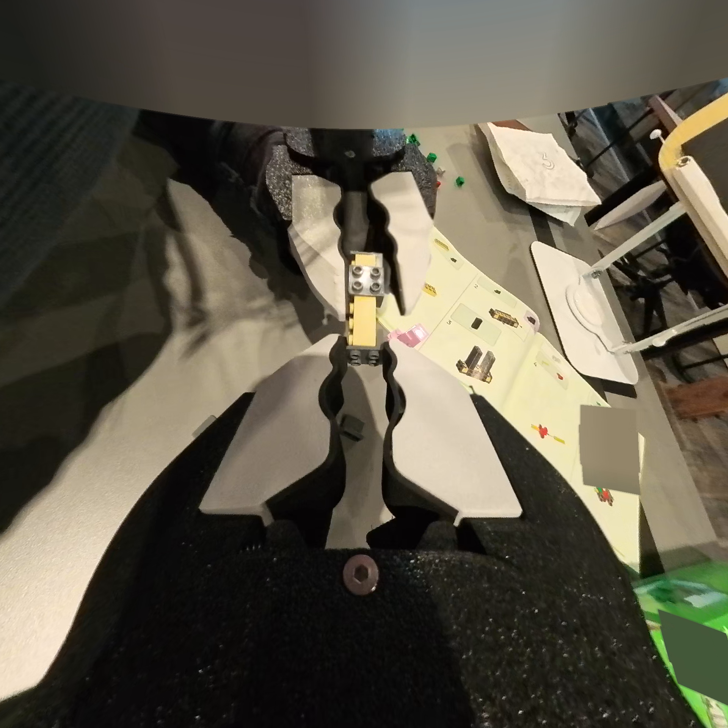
Need depth of the spot at pixel (422,586) from the camera. Give it in cm. Tell me briefly.
Answer:
About 4.8cm.
Tell me how far it is between the spot at pixel (619,151) and the spot at pixel (691,145). Give it in cm. Tell me briefly.
Answer:
approx 502.9cm
Quick check: how far is the spot at pixel (123,269) from the spot at pixel (116,280)? Give it in cm. Tell me briefly.
Answer:
Around 1.0cm, point to point.
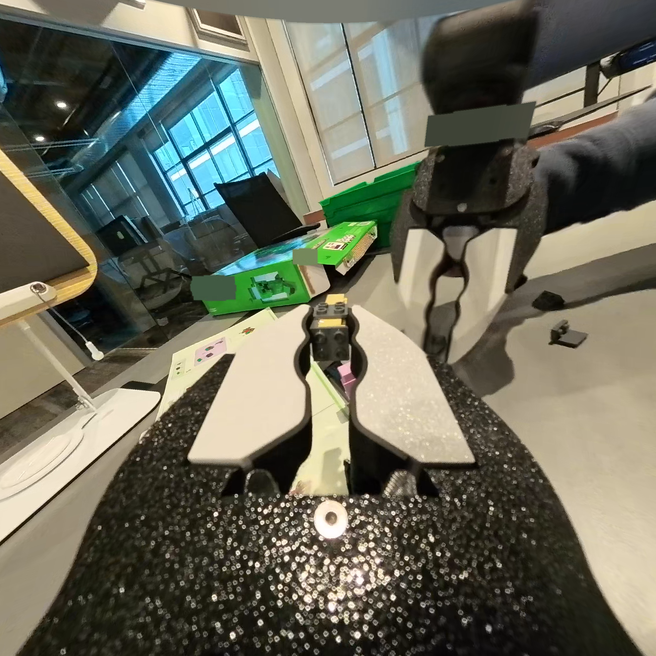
Need depth of the spot at pixel (603,542) from the camera. Give it in cm. Tell me briefly.
Answer:
About 11.2cm.
Tell me how far it is between the spot at pixel (142,638) and the spot at pixel (603,542). Give it in cm. Tell me briefly.
Answer:
approx 16.3cm
Quick check: how far is the spot at pixel (32,156) from the spot at pixel (250,422)? Give it in cm. Tell me briefly.
Answer:
Around 425.8cm, point to point.
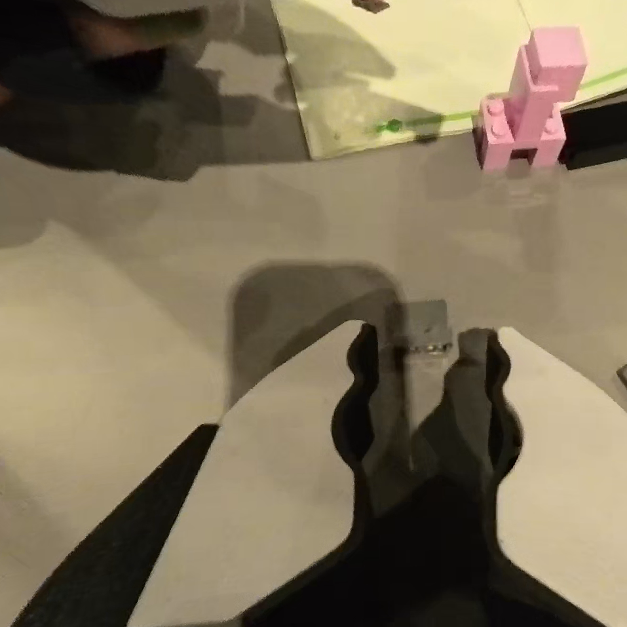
Need depth of the spot at pixel (23,502) from the camera. Give it in cm. Tell me briefly.
Answer:
About 15.0cm.
Tell me how far it is between the spot at pixel (23,502) and the spot at pixel (381,529). Give it in cm. Tell me briefly.
Answer:
approx 9.2cm
Quick check: how far is the spot at pixel (209,392) from the spot at pixel (25,279)? Give it in cm. Tell me briefly.
Answer:
Around 6.4cm, point to point.
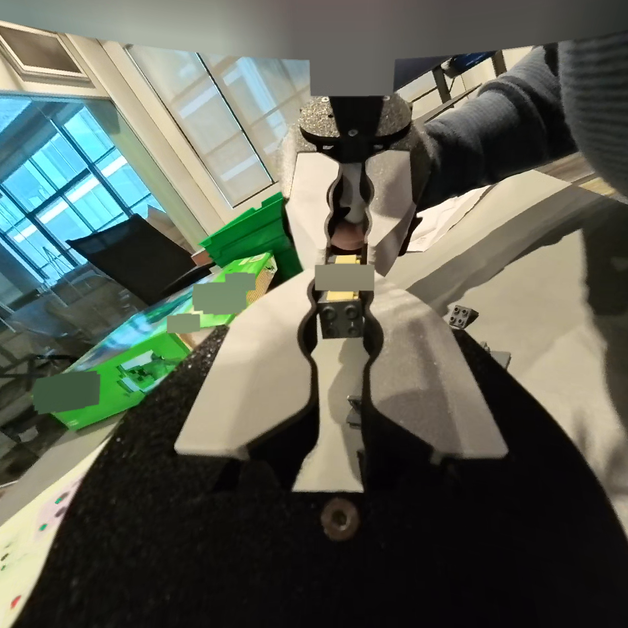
Need depth of the spot at pixel (16,335) from the camera. Give it in cm. Tell me briefly.
Answer:
About 348.0cm.
Tell me how far it is between the spot at pixel (75,195) and the spot at pixel (255,463). Give it in cm. Tell me briefly.
Answer:
approx 554.5cm
Quick check: how far is the spot at pixel (207,247) from the spot at pixel (441,121)? Give it in cm. Tell me briefly.
Answer:
Around 45.0cm, point to point.
